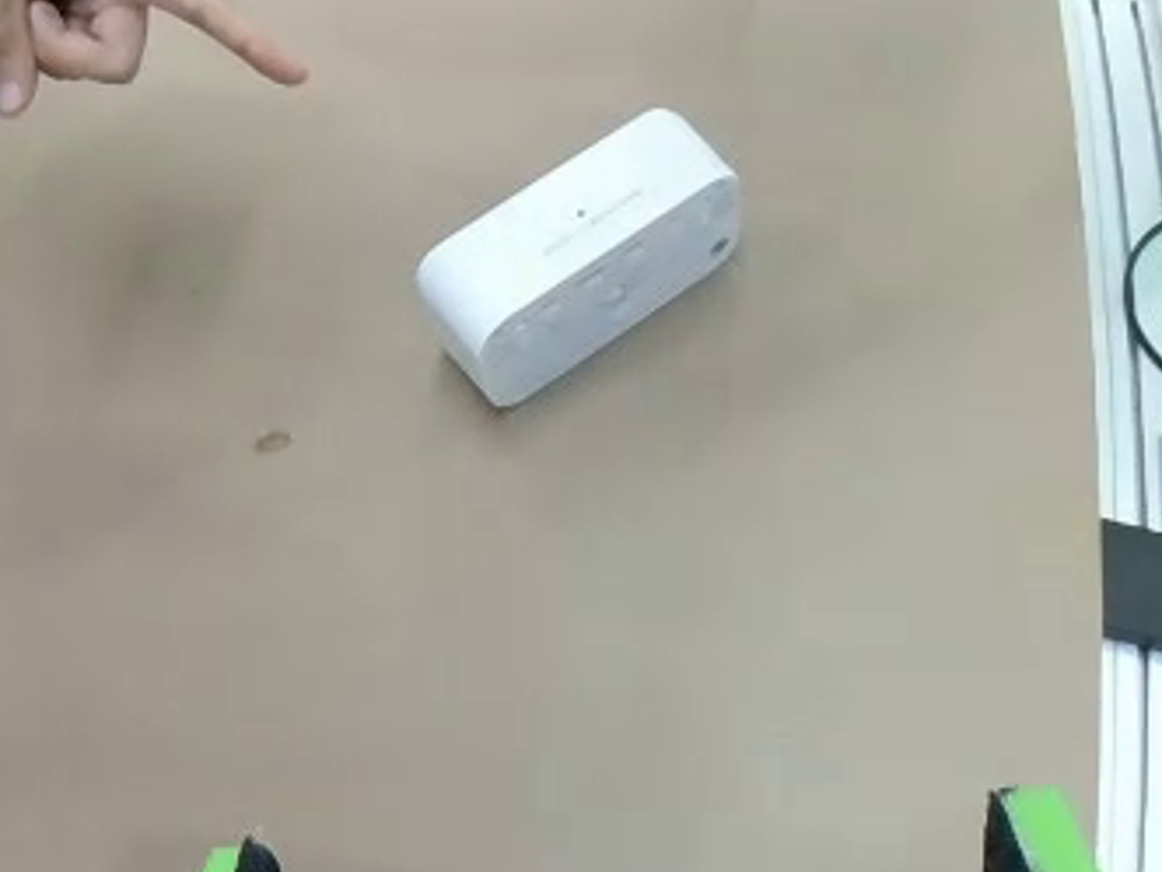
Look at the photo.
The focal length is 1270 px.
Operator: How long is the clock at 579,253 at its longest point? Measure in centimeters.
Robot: 13.7 cm
